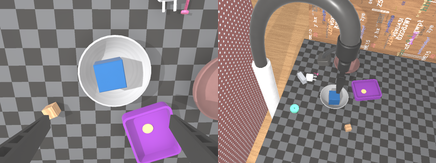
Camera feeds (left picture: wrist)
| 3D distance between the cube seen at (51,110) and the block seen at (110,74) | 139 mm. |
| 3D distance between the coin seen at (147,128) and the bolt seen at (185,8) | 241 mm. |
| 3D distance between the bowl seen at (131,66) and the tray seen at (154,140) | 180 mm. |
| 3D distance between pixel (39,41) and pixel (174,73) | 265 mm. |
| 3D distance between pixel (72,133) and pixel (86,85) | 129 mm. |
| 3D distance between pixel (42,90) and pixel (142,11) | 241 mm. |
